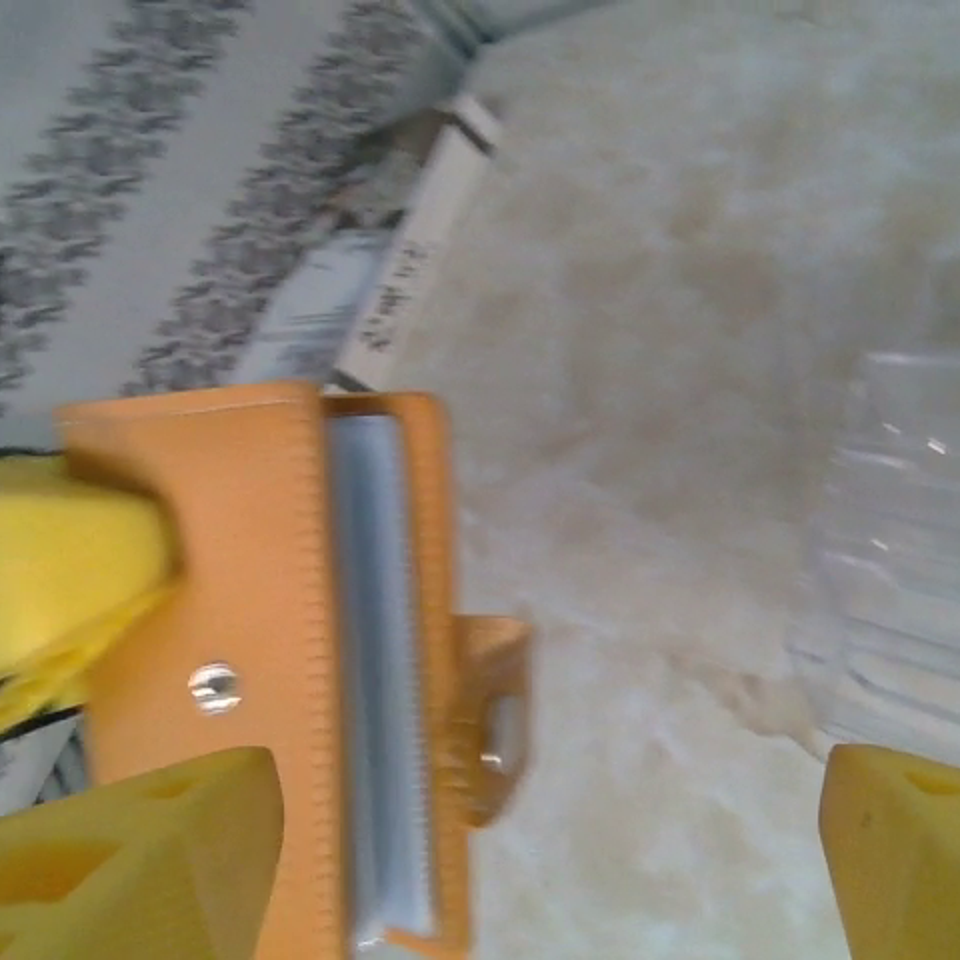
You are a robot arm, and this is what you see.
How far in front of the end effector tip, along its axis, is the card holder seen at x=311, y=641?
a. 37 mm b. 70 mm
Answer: a
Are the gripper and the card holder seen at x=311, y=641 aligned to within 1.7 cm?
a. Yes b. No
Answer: b
